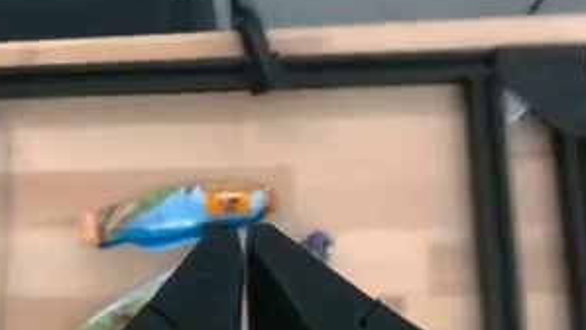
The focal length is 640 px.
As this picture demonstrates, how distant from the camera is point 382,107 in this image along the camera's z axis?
446 mm

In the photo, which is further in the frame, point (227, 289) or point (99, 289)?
point (99, 289)

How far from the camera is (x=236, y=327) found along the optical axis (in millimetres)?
71

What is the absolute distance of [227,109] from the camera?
0.44 metres

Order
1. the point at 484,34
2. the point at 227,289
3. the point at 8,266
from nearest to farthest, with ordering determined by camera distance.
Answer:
the point at 227,289, the point at 8,266, the point at 484,34

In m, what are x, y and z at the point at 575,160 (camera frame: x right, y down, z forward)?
(0.174, -0.004, 0.433)

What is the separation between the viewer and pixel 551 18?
46.3cm

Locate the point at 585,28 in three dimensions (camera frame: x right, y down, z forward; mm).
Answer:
(189, -90, 452)

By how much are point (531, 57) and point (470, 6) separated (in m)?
1.00

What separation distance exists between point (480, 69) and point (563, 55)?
1.98 inches

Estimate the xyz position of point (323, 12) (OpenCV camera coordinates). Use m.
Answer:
(0.059, -0.321, 1.369)

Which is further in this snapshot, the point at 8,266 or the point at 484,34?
the point at 484,34

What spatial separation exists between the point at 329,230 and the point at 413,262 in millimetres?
57

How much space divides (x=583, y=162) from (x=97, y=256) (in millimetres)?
319

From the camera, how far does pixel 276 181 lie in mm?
437

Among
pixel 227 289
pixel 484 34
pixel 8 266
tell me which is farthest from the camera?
pixel 484 34

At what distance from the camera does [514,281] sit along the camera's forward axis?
421 mm

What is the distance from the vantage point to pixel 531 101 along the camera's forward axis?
0.43 meters

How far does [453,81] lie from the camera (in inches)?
17.44

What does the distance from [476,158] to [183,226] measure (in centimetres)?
19.4

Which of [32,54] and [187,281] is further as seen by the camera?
[32,54]

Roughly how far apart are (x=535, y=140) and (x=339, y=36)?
0.14 metres

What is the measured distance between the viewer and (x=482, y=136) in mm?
435
